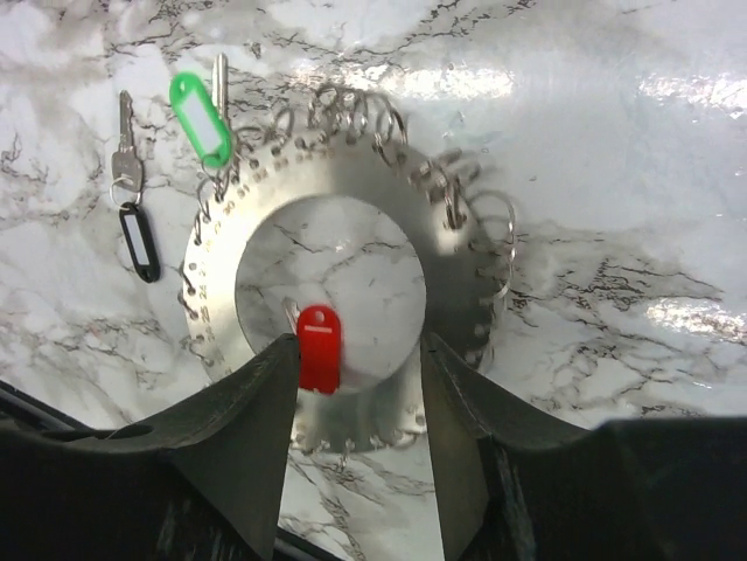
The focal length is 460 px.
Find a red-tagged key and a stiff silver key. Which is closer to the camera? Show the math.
Red-tagged key: at (320, 332), depth ≈ 22.7 cm
Stiff silver key: at (125, 164), depth ≈ 25.7 cm
Depths: 22.7 < 25.7
Closer: red-tagged key
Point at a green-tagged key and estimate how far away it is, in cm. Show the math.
Position in the image: (208, 134)
Opposite edges: (176, 75), (225, 164)
Size in pixels = sqrt((225 - 176)^2 + (164 - 75)^2) = 102 px
Actual size ≈ 5.0 cm
Depth = focal length * actual size / size in pixels = 460 * 5.0 / 102 = 22.5 cm
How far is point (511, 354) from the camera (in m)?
0.193
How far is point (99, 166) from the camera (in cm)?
26.8
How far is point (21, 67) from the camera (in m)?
0.273
